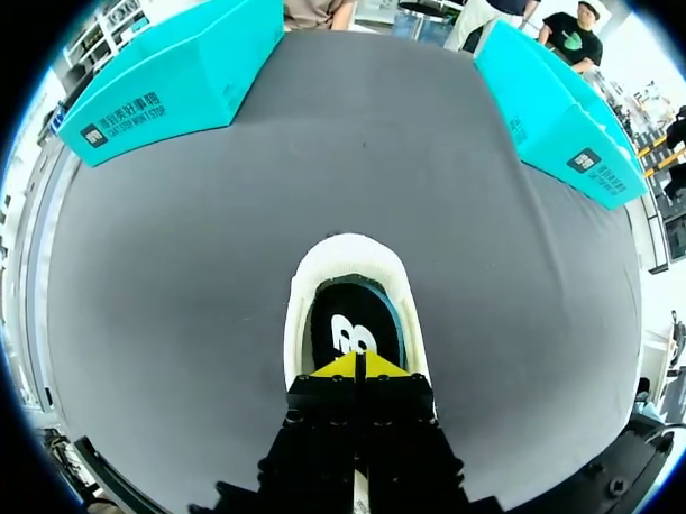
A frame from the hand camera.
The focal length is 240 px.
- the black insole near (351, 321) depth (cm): 12.8
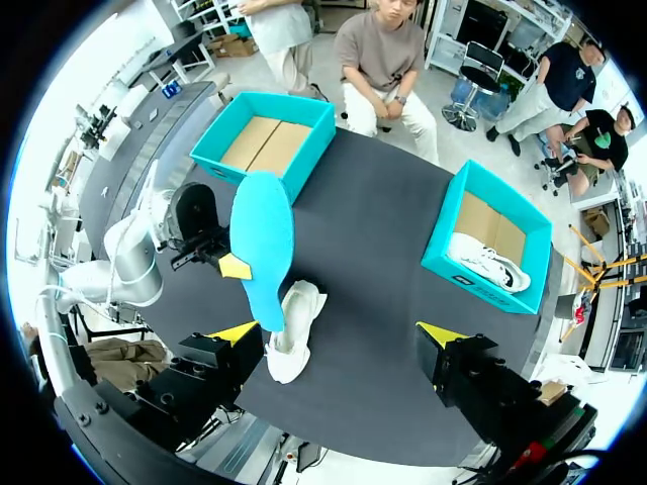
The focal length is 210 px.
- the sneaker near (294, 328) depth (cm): 44.4
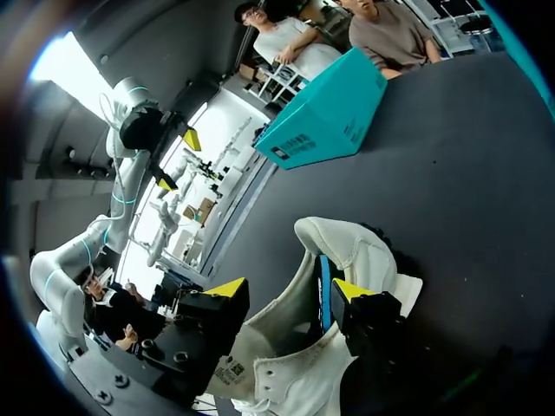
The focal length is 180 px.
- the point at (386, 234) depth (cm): 19.6
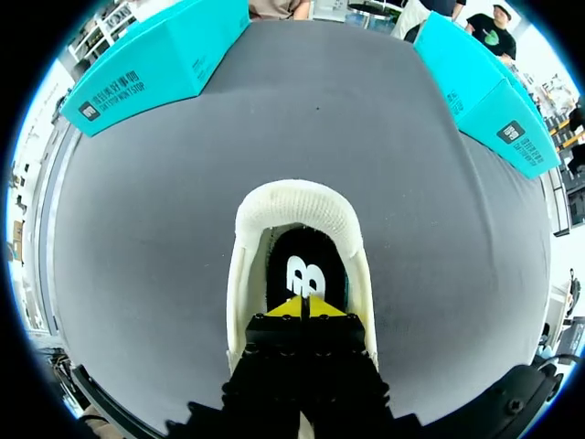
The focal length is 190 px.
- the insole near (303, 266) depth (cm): 12.2
